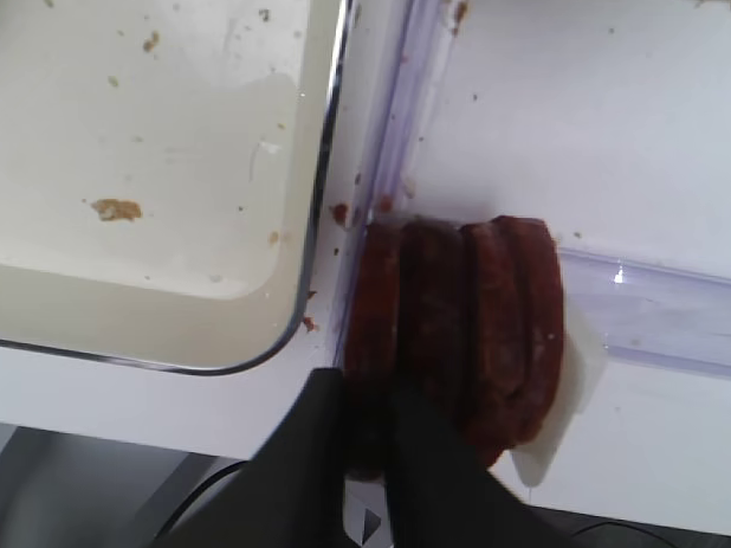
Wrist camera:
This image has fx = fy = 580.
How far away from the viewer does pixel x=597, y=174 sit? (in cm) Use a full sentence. Pixel x=597, y=174 sits 16.2 centimetres from the camera.
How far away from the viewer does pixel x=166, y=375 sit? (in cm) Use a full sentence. Pixel x=166, y=375 sits 20.1 centimetres from the camera.
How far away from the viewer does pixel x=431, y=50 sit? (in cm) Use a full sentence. Pixel x=431, y=50 sits 14.6 centimetres from the camera.
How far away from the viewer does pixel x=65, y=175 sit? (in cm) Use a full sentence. Pixel x=65, y=175 sits 16.2 centimetres from the camera.
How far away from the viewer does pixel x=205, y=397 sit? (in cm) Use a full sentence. Pixel x=205, y=397 sits 20.5 centimetres from the camera.
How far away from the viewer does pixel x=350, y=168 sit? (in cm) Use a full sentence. Pixel x=350, y=168 sits 16.2 centimetres from the camera.
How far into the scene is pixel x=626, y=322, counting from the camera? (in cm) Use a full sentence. The depth of pixel x=626, y=322 is 18.7 centimetres.
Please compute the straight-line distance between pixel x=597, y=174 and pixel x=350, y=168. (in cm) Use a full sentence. The distance separating pixel x=597, y=174 and pixel x=350, y=168 is roughly 6.9 centimetres.
